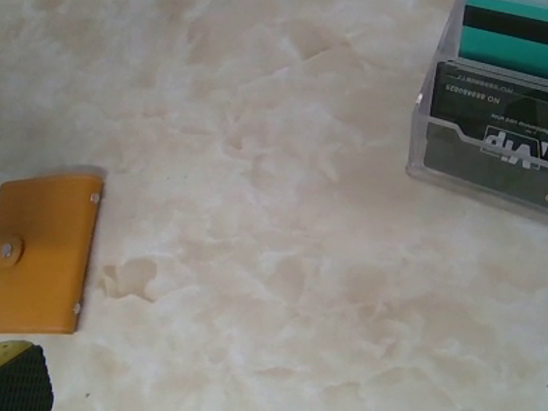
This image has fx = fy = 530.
How far left or right of the fingertips is the box @ (540, 95)? I need it in millimetres. Tell me briefly.
113 mm to the right or so.
Please estimate how far the box @ (540, 95) lies ahead of the gripper tips along its pointing axis. I need it in millimetres. Tell me briefly.
Something like 166 mm.
